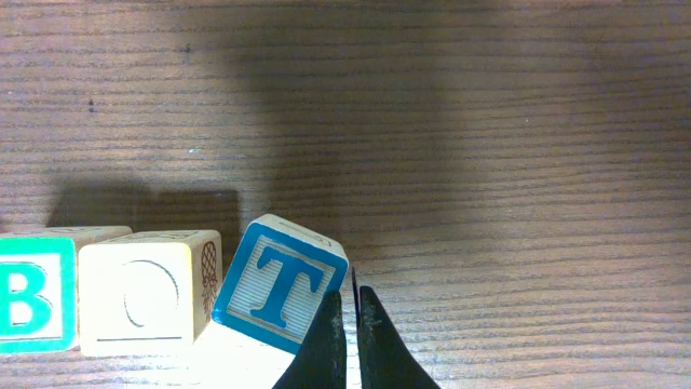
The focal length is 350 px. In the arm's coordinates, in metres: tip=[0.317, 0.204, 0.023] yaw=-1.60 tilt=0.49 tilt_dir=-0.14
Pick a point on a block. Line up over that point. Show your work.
Block: at (288, 265)
Going straight down, the gripper lands at: (336, 293)
Error right in the picture ≈ -0.014 m
Error up in the picture ≈ 0.015 m
Picture right, in the arm's axes = (cos(yaw), sin(yaw)) = (cos(-1.60), sin(-1.60)) = (-0.029, -1.000)
Picture up, in the arm's axes = (-sin(yaw), cos(yaw)) = (1.000, -0.029)
Move = error right × picture right + error up × picture up = -0.014 × (-0.029, -1.000) + 0.015 × (1.000, -0.029) = (0.015, 0.014) m
New position = tip + move = (0.317, 0.204) + (0.015, 0.014) = (0.332, 0.218) m
Length of the move = √(0.015² + 0.014²) = 0.021 m
Lined up before moving (within 0.02 m)? 0.021 ≥ 0.02, so no
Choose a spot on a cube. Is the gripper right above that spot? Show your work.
Cube: at (149, 271)
Going straight down, the gripper lands at: (336, 293)
Error right in the picture ≈ -0.051 m
Error up in the picture ≈ 0.014 m
Picture right, in the arm's axes = (cos(yaw), sin(yaw)) = (cos(-1.60), sin(-1.60)) = (-0.029, -1.000)
Picture up, in the arm's axes = (-sin(yaw), cos(yaw)) = (1.000, -0.029)
Move = error right × picture right + error up × picture up = -0.051 × (-0.029, -1.000) + 0.014 × (1.000, -0.029) = (0.015, 0.051) m
New position = tip + move = (0.317, 0.204) + (0.015, 0.051) = (0.332, 0.255) m
Length of the move = √(0.015² + 0.051²) = 0.053 m
Lined up (within 0.02 m)? 0.053 ≥ 0.02, so no
